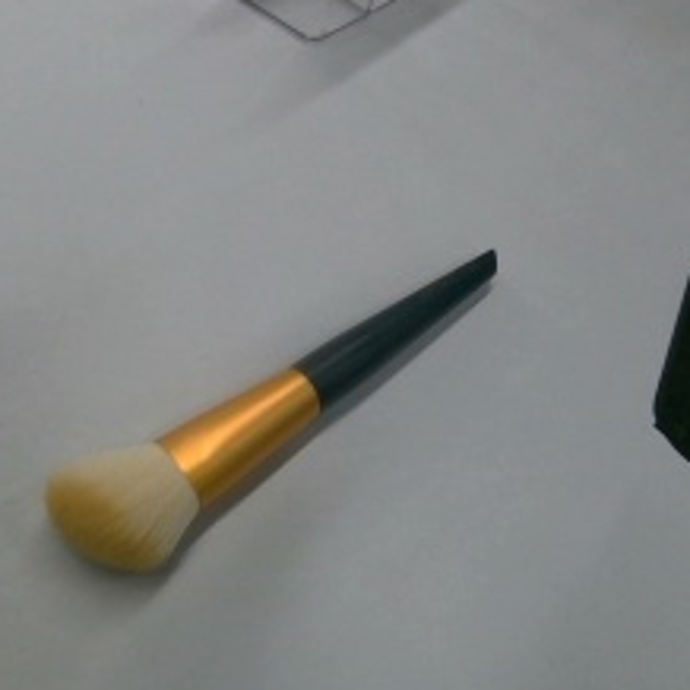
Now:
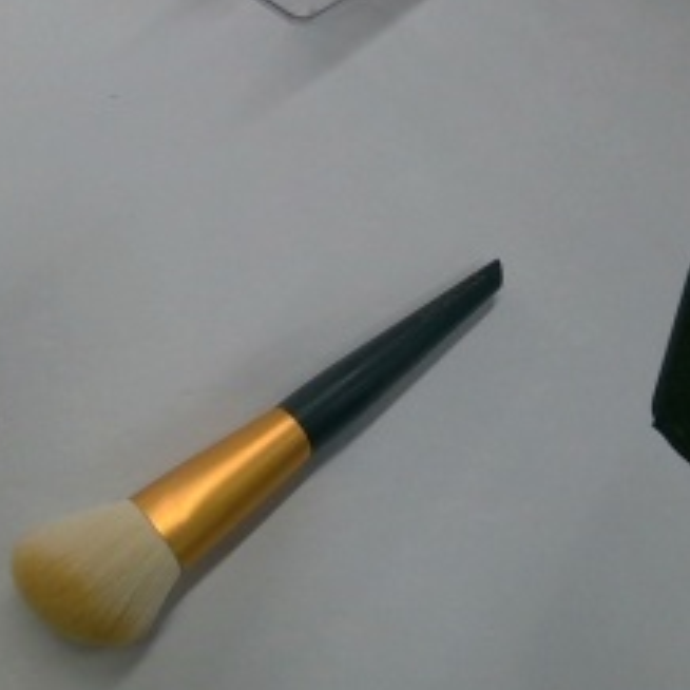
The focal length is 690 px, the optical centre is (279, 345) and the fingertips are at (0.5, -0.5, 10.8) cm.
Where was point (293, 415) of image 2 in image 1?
[305, 374]
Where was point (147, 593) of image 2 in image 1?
[168, 521]
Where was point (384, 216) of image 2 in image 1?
[387, 211]
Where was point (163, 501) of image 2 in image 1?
[184, 444]
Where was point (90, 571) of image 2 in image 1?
[117, 496]
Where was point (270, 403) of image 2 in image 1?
[281, 366]
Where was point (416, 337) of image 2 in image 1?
[416, 314]
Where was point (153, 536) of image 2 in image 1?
[175, 472]
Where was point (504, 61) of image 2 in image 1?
[501, 80]
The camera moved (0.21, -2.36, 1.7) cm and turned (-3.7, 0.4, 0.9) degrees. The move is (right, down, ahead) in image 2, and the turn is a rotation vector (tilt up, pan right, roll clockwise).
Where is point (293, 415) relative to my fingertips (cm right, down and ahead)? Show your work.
Same point in image 1: (305, 374)
Lens distortion: small
Without the rotation = (305, 374) rotated by (3.7, -0.4, -0.9) degrees = (300, 329)
Disparity in y = 329 - 415 = -86 px
Pixels from centre = 329 - 345 = -16 px
Depth = (focal length · move down - pixels from centre · move ahead) / disparity = (690 · (-2.36) - (-16) · 1.7) / (-86) = (-1628.4 - (-27.2)) / (-86) = -1601.2 / (-86) = 18.6 cm
Right of the camera = (x - centre x) · depth / focal length = (293 - 279) · 18.6 / 690 = 0.4 cm
Down from the camera = (y - centre y) · depth / focal length = (415 - 345) · 18.6 / 690 = 1.9 cm
From the fingertips = (right, down, depth) - fingertips = (0.4, 1.9, 18.6) - (0.5, -0.5, 10.8) = (-0.1, 2.4, 7.8) cm
Would closing now pinch that exact spot? no
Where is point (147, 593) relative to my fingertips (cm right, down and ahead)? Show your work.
Same point in image 1: (168, 521)
Lens distortion: small
Without the rotation = (168, 521) rotated by (3.7, -0.4, -0.9) degrees = (167, 476)
Disparity in y = 476 - 593 = -117 px
Pixels from centre = 476 - 345 = 131 px
Depth = (focal length · move down - pixels from centre · move ahead) / disparity = (690 · (-2.36) - 131 · 1.7) / (-117) = (-1628.4 - 222.7) / (-117) = -1851.1 / (-117) = 15.8 cm
Right of the camera = (x - centre x) · depth / focal length = (147 - 279) · 15.8 / 690 = -3.0 cm
Down from the camera = (y - centre y) · depth / focal length = (593 - 345) · 15.8 / 690 = 5.7 cm
From the fingertips = (right, down, depth) - fingertips = (-3.0, 5.7, 15.8) - (0.5, -0.5, 10.8) = (-3.5, 6.2, 5.0) cm
Would closing now pinch that exact spot? no
